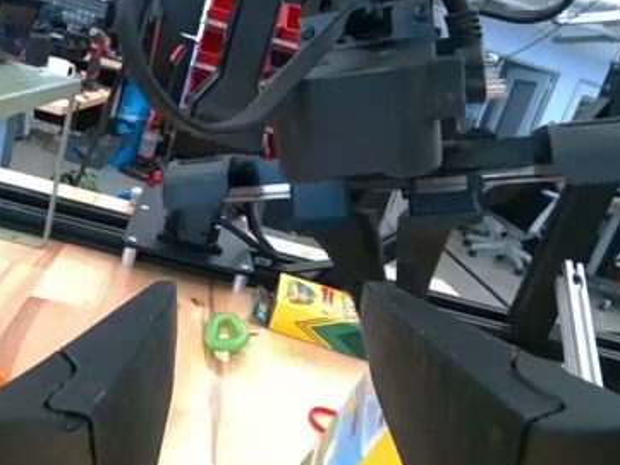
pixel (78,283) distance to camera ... 431 millimeters
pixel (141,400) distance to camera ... 77 millimeters
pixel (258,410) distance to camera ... 357 millimeters
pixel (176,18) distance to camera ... 3461 millimeters
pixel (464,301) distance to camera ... 655 millimeters
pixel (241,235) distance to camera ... 537 millimeters
